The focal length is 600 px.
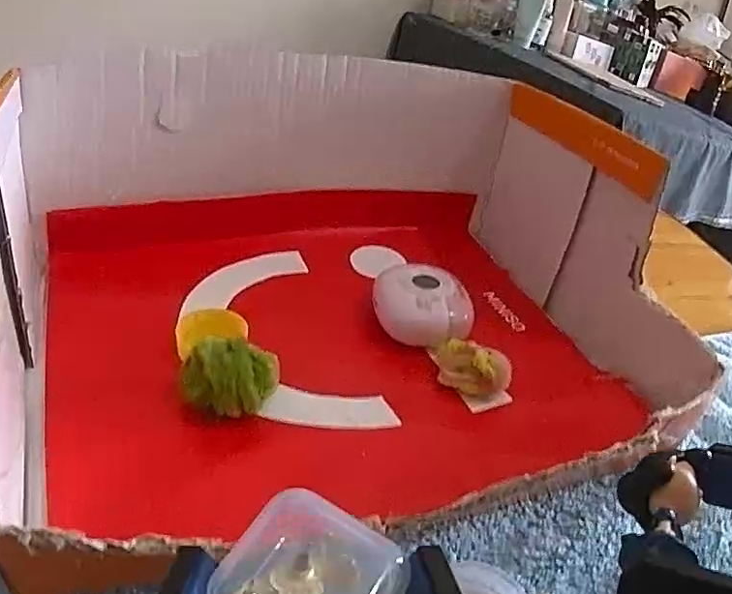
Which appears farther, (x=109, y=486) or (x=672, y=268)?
(x=672, y=268)

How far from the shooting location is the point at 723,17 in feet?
5.304

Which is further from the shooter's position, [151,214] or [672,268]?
[672,268]

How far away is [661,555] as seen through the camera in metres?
0.109

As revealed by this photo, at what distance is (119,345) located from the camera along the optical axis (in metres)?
0.242

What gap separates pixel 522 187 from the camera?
13.74 inches

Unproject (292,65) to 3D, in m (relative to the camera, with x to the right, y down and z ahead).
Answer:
(-0.036, -0.124, 0.297)

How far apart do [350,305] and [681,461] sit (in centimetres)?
18.6

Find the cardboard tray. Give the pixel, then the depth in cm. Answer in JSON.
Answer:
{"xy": [76, 544], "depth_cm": 11.9}

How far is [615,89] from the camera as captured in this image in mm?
1008

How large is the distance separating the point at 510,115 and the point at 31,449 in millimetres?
313

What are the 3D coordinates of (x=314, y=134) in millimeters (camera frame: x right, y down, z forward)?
(-27, -91, 321)

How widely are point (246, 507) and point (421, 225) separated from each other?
235mm

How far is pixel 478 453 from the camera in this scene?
223 mm

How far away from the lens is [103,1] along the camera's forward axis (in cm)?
99.7

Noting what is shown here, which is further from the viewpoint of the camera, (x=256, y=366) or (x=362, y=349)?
(x=362, y=349)

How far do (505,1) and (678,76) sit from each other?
531 mm

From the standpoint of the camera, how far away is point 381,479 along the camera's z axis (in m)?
0.203
